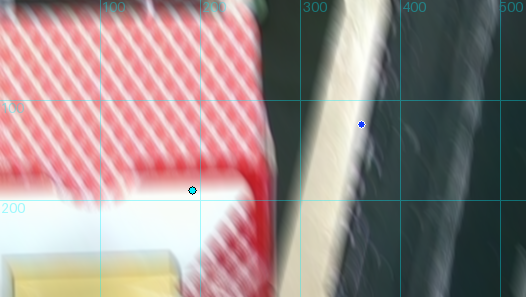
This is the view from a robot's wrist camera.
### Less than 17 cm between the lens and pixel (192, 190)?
yes

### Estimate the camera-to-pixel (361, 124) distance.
approximately 43.0 cm

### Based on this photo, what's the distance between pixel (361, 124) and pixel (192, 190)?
approximately 33.1 cm

